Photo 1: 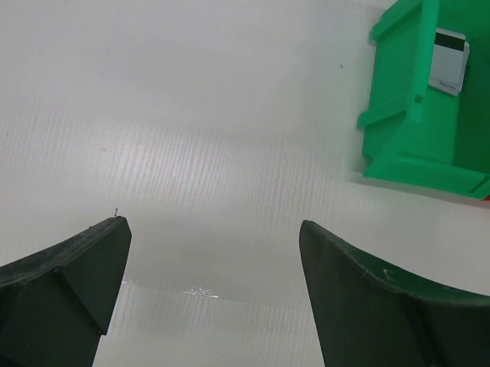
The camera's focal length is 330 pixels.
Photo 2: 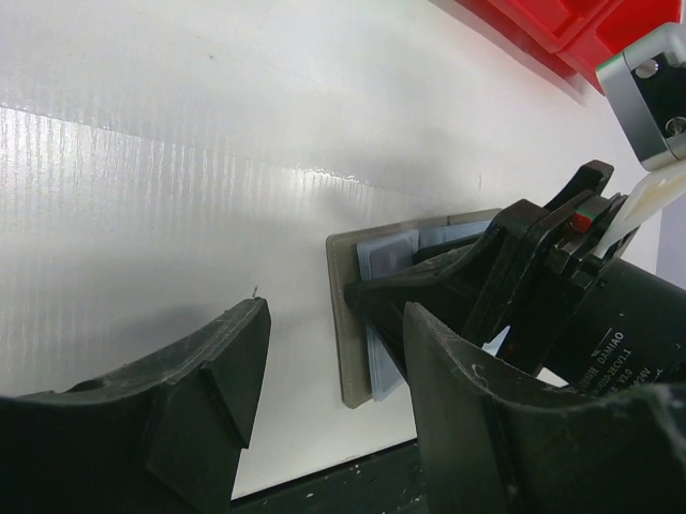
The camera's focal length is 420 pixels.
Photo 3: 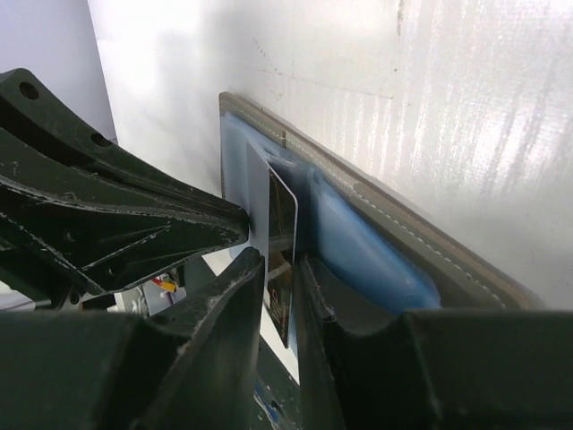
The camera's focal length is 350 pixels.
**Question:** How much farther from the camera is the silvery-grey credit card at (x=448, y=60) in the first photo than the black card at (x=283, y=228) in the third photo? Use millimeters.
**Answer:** 179 mm

